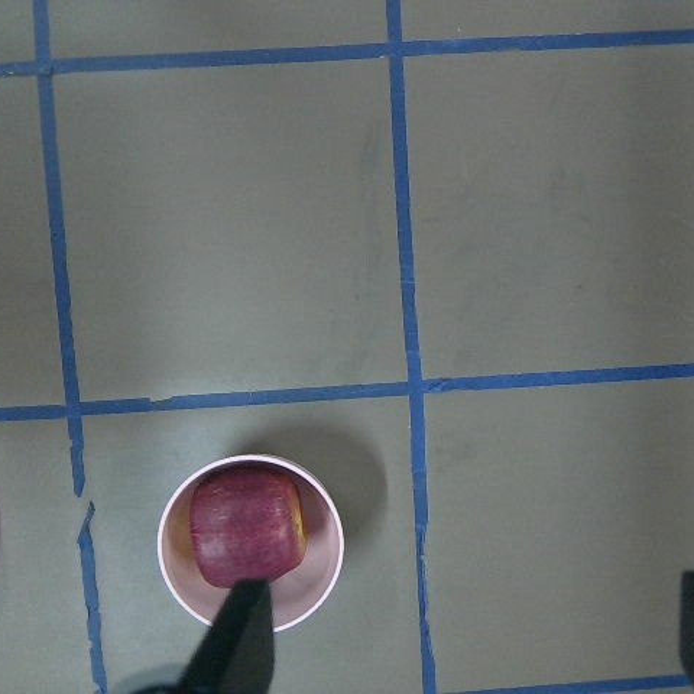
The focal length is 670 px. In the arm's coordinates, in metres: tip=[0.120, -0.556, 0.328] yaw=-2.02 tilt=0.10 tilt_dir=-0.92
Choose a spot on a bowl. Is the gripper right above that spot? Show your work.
Bowl: at (305, 586)
Spot straight below the gripper: (423, 422)
Offset right in the picture ≈ -0.086 m
Offset up in the picture ≈ -0.114 m
Picture right, in the arm's axes = (cos(yaw), sin(yaw)) = (cos(-2.02), sin(-2.02)) = (-0.434, -0.901)
Picture up, in the arm's axes = (-sin(yaw), cos(yaw)) = (0.901, -0.434)
Move = offset right × picture right + offset up × picture up = -0.086 × (-0.434, -0.901) + (-0.114) × (0.901, -0.434) = (-0.065, 0.127) m
Target = tip + move = (0.120, -0.556) + (-0.065, 0.127) = (0.055, -0.429) m
Length of the move = √((-0.065)² + 0.127²) = 0.143 m
Lined up (within 0.02 m)? 0.143 ≥ 0.02, so no
